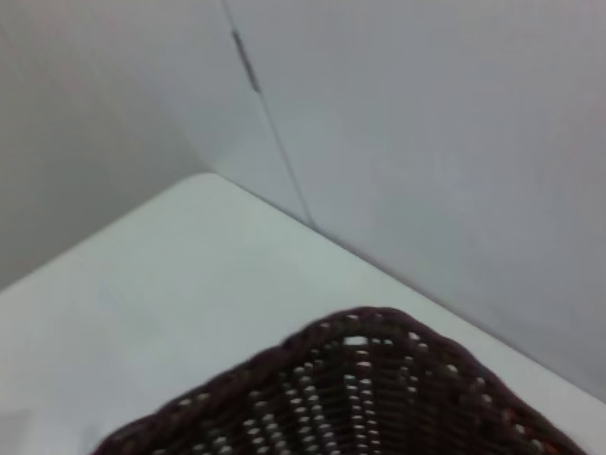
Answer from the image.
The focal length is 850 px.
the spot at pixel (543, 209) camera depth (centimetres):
39.6
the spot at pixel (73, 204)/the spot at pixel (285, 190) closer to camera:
spot at pixel (285, 190)
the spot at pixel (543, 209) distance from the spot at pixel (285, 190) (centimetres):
30.8
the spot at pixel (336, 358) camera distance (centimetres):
44.3
